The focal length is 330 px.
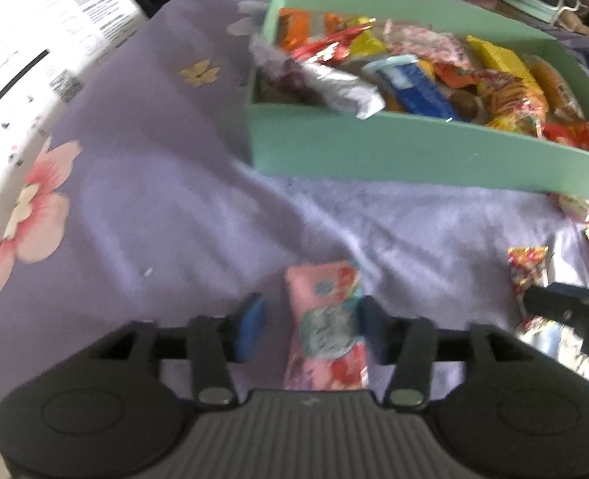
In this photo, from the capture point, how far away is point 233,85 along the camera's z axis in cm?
24.7

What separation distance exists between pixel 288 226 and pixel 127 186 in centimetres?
11.8

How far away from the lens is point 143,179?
0.206 metres

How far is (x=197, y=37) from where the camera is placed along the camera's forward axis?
291 mm

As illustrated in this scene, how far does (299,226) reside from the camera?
190 millimetres

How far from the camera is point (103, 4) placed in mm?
355

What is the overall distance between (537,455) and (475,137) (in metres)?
0.179

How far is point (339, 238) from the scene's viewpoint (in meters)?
0.187

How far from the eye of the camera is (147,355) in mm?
75

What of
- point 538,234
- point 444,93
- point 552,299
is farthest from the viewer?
point 444,93

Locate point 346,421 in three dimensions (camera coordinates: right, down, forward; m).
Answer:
(0.009, 0.035, 0.055)

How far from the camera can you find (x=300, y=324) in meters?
0.156

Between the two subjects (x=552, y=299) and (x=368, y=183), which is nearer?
(x=552, y=299)

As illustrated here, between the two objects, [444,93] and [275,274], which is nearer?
[275,274]

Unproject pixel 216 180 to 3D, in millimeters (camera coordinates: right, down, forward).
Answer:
(-51, -38, 204)

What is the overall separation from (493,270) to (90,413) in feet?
0.707

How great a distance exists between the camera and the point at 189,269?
0.588 feet

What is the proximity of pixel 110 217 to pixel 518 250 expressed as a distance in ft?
0.889

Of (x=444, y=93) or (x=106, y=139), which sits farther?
(x=444, y=93)

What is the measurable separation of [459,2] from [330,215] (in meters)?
0.316

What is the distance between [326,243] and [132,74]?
25.7 cm

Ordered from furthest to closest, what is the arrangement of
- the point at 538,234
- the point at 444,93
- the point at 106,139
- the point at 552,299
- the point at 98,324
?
the point at 444,93, the point at 106,139, the point at 538,234, the point at 98,324, the point at 552,299

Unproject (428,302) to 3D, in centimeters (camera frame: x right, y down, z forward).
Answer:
(7.6, 3.6, 17.1)
